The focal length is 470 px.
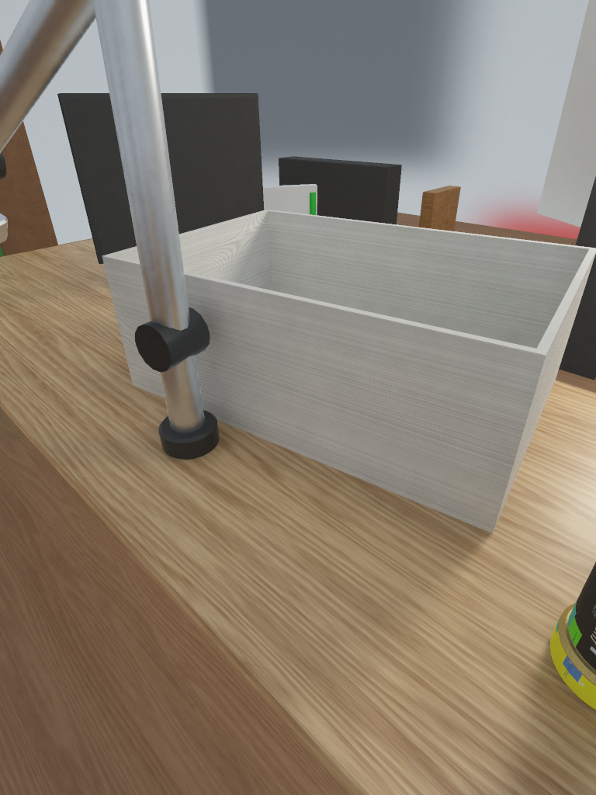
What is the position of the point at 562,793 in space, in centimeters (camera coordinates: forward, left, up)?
(32.2, -18.2, -27.3)

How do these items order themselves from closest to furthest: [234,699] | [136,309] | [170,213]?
[170,213]
[136,309]
[234,699]

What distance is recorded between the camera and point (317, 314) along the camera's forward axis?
514 mm

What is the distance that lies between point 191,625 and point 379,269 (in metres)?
0.994

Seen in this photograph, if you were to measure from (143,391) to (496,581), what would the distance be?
58.8cm

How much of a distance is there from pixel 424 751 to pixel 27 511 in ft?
5.197

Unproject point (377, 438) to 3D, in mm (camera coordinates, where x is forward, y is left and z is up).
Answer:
(547, -93, -48)

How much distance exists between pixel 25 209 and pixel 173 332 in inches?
63.81

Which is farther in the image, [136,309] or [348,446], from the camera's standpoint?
[136,309]

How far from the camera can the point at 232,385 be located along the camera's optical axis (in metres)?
0.652

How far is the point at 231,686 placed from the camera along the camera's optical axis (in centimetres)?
108.5

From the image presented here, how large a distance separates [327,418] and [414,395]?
0.415 feet

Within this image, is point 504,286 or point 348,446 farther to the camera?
point 504,286

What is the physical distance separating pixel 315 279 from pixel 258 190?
0.471 meters

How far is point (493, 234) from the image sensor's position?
4679mm

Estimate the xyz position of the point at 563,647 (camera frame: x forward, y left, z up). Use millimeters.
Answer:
(377, -214, -201)

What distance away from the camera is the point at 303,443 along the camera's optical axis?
2.047ft

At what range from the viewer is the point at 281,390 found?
602mm

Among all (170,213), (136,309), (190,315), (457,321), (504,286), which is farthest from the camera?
(457,321)

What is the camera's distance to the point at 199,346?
0.579 meters

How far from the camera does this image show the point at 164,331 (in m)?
0.536

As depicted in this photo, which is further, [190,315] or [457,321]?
[457,321]

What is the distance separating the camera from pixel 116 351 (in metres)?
0.914
